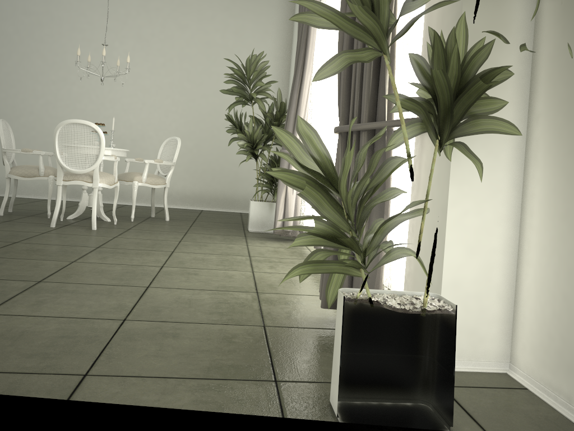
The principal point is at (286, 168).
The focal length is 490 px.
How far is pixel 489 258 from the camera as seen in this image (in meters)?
1.93

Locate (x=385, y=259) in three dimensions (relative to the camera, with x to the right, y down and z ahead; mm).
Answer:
(302, 279, 1521)

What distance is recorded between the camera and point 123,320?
218cm

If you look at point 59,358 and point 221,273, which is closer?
point 59,358

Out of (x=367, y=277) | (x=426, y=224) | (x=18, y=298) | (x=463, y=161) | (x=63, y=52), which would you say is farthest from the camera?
(x=63, y=52)

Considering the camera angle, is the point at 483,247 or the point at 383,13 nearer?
the point at 383,13

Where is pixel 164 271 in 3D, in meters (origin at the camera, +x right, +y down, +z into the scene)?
(-0.80, 0.67, 3.23)

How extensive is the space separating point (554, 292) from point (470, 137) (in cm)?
62

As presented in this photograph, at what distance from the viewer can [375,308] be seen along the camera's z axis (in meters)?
1.57

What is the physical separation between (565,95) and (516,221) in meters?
0.52

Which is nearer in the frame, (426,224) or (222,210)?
(426,224)

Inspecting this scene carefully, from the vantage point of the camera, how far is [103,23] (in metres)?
7.96

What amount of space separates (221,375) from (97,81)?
23.6 feet

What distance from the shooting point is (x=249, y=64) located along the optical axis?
5.54 m

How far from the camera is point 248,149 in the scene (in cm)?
565

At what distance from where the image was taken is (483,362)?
192 centimetres

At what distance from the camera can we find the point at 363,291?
156 centimetres

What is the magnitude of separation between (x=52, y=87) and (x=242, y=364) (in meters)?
7.33

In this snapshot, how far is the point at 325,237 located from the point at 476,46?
85 cm

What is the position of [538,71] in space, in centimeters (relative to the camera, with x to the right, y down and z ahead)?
(96, -37, 190)

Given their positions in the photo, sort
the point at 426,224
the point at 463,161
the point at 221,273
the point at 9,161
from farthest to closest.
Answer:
the point at 9,161 → the point at 221,273 → the point at 426,224 → the point at 463,161

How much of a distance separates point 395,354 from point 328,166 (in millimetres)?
632

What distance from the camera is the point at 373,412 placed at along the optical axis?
1491 mm
